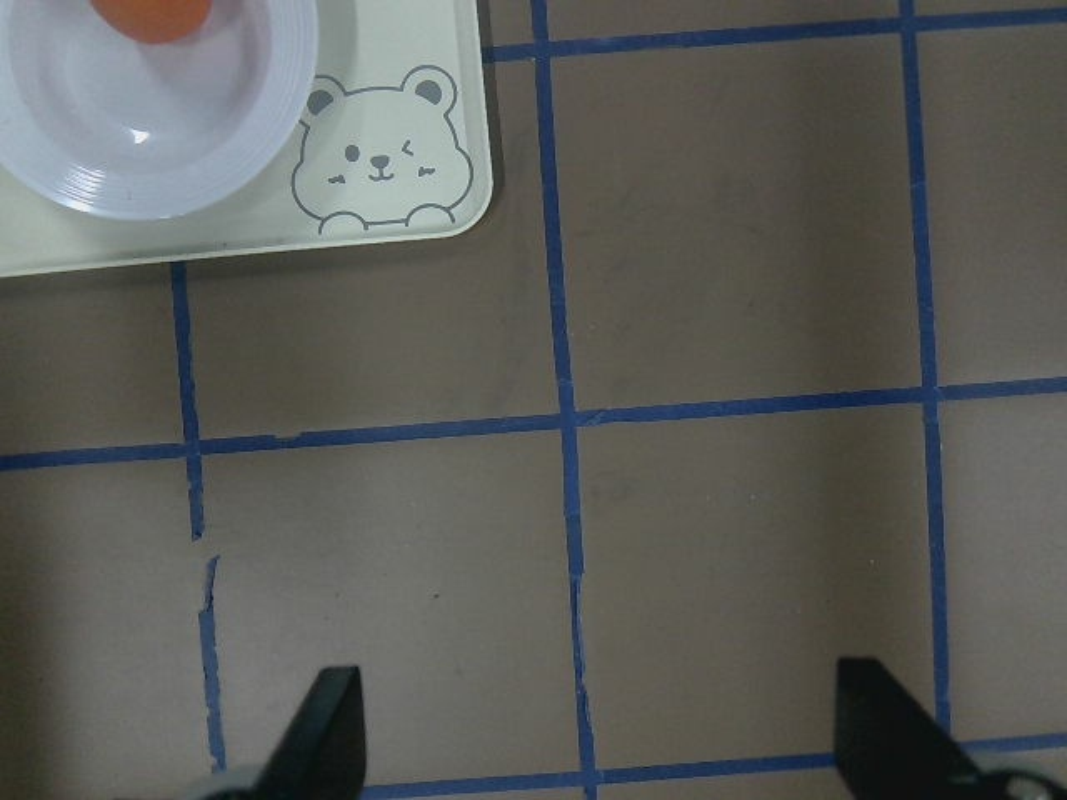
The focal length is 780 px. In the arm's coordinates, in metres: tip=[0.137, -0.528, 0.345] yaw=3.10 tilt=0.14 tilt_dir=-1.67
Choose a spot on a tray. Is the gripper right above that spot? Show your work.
Tray: at (384, 162)
Spot straight below the gripper: (554, 503)
Offset right in the image ≈ -0.103 m
Offset up in the image ≈ 0.222 m
Image right, in the arm's axes = (cos(yaw), sin(yaw)) = (cos(3.10), sin(3.10)) = (-0.999, 0.042)
Image up, in the arm's axes = (-sin(yaw), cos(yaw)) = (-0.042, -0.999)
Move = offset right · image right + offset up · image up = -0.103 · (-0.999, 0.042) + 0.222 · (-0.042, -0.999) = (0.094, -0.226) m
New position = tip + move = (0.137, -0.528) + (0.094, -0.226) = (0.231, -0.754) m
Distance to move = √(0.094² + (-0.226)²) = 0.245 m
Lined up (within 0.02 m)? 0.245 ≥ 0.02, so no
